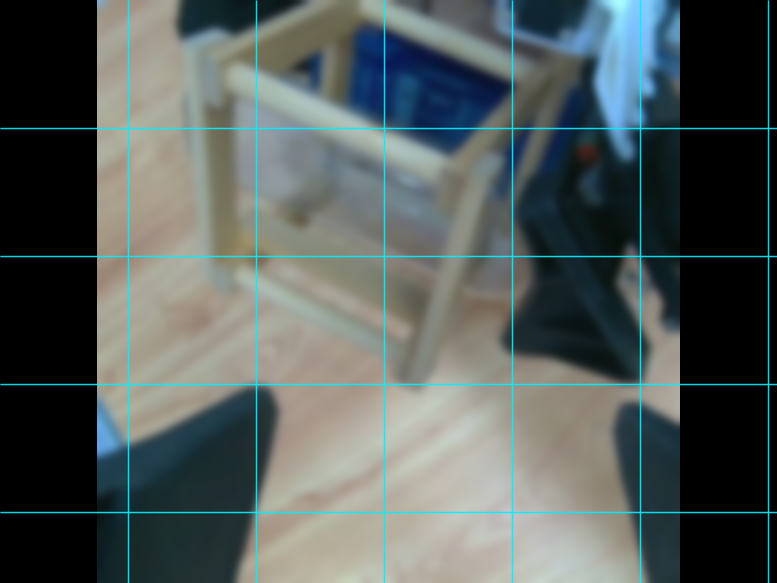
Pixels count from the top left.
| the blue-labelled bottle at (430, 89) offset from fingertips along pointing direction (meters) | 0.253 |
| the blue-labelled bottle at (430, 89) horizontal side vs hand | left |
